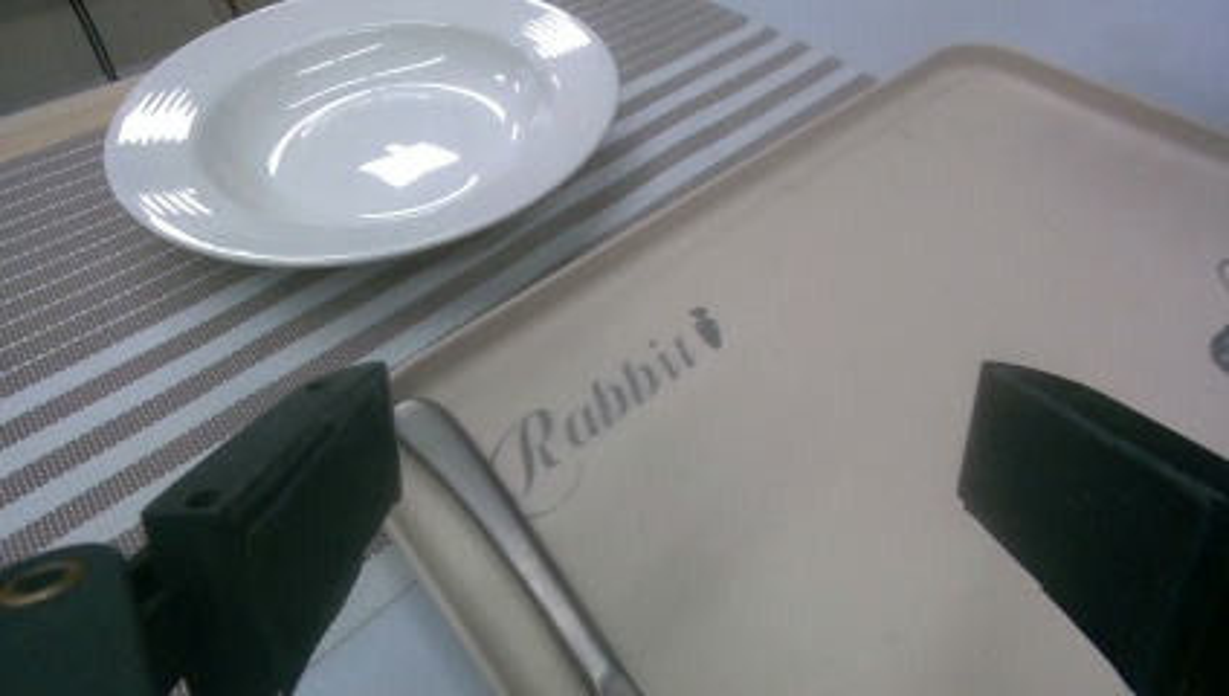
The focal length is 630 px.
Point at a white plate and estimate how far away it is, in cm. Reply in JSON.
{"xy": [352, 126], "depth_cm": 30.3}
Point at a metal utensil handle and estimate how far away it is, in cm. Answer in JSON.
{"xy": [433, 436], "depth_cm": 20.3}
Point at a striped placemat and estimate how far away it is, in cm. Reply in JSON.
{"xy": [160, 340], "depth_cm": 23.0}
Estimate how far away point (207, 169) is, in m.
0.255
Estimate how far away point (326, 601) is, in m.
0.072
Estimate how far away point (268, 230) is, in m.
0.226
